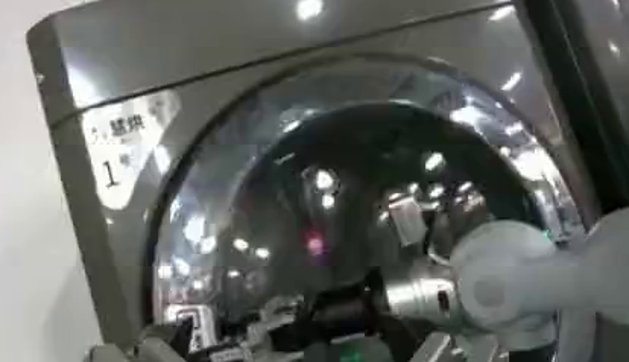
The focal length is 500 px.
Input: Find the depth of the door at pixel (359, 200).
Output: Looks like 66.7cm.
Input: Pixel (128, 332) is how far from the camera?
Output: I'd say 55.6cm.
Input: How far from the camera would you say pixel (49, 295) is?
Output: Around 118.4cm.
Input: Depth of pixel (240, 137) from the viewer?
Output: Close to 60.2cm.
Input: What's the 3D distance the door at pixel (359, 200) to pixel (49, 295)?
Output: It's about 92.6cm.
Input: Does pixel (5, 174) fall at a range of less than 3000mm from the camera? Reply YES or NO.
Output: YES.
